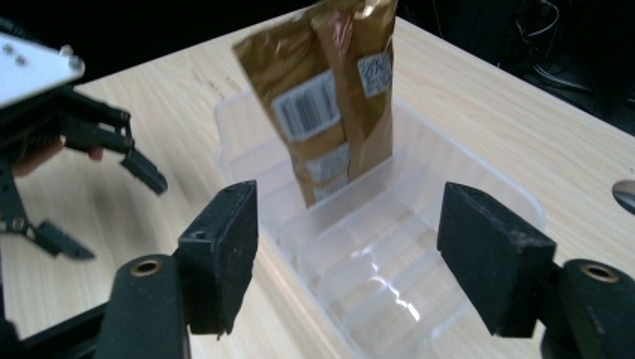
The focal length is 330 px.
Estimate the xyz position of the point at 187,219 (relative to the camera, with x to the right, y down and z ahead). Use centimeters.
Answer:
(-12.4, 3.8, 31.1)

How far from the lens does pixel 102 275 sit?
279mm

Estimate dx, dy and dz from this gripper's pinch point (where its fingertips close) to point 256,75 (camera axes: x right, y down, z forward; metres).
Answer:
(-0.044, -0.067, 0.076)

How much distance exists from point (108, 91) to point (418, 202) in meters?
0.435

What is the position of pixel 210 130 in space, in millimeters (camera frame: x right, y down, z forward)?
(-127, -58, 388)

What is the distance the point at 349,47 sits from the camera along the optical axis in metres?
0.197

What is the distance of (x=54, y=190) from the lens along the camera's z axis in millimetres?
341

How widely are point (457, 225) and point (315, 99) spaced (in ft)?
0.457

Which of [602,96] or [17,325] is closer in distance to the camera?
[17,325]

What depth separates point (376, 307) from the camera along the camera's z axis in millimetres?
238

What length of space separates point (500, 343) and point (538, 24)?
4.387ft

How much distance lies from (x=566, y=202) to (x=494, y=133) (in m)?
0.102

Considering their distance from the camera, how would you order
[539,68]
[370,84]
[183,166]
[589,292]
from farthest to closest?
[539,68], [183,166], [370,84], [589,292]

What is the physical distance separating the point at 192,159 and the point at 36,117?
15.3cm

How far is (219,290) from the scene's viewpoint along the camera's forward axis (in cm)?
6.7

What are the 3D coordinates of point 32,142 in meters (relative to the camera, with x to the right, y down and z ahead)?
(-0.198, -0.025, 0.224)

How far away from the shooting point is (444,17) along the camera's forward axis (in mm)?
1206

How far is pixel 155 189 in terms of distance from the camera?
274 millimetres

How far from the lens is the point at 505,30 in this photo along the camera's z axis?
106.7cm

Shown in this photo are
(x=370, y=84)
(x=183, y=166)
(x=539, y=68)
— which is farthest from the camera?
(x=539, y=68)

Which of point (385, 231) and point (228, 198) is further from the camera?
point (385, 231)

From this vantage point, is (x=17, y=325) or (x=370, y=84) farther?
(x=17, y=325)

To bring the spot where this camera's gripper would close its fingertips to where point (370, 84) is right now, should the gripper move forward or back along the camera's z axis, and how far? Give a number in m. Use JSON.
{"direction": "forward", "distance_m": 0.103}

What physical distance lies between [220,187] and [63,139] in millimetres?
136

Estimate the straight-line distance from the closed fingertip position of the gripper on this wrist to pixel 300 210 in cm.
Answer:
20.2

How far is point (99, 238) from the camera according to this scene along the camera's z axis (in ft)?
0.993

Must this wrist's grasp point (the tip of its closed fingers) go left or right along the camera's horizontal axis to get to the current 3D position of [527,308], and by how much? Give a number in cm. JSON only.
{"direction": "right", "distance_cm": 3.6}
